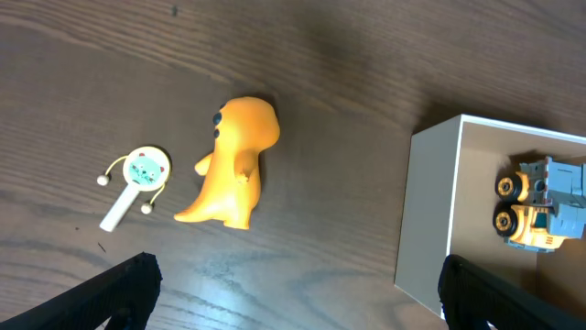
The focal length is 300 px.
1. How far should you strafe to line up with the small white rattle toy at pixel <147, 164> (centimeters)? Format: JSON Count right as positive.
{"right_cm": -16.7}
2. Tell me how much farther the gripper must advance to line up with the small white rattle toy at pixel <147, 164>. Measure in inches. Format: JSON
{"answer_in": 9.1}
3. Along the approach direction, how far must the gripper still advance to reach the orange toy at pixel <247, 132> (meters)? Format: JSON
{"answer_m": 0.211}
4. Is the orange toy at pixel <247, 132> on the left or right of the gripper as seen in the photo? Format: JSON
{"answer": "left"}
